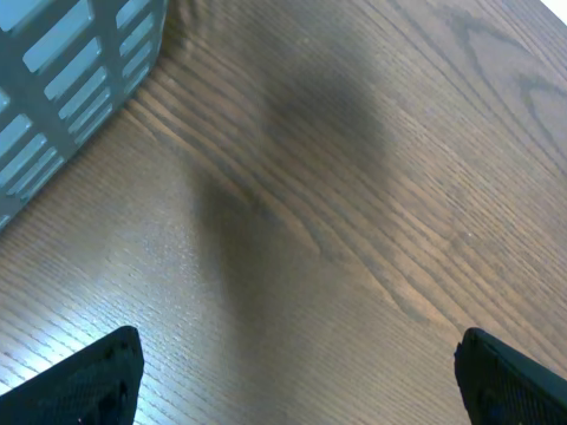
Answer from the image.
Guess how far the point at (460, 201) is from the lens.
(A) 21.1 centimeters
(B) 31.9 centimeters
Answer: (B) 31.9 centimeters
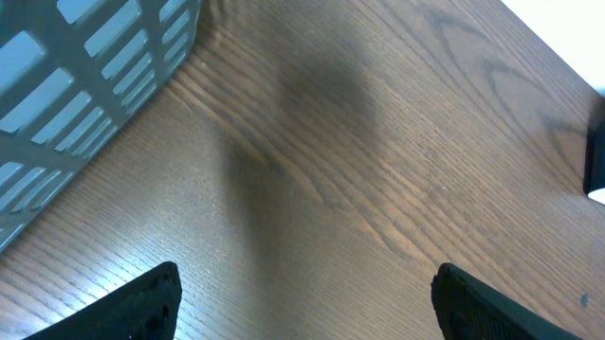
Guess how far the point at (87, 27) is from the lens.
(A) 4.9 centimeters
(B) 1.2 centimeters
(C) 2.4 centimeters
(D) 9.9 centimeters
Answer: (D) 9.9 centimeters
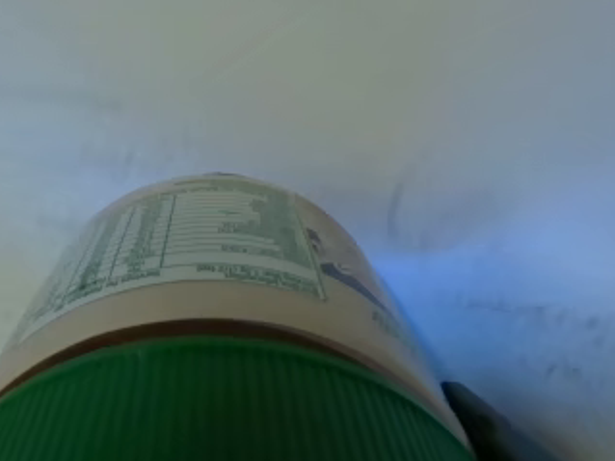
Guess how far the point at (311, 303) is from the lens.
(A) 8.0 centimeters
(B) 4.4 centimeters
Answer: (A) 8.0 centimeters
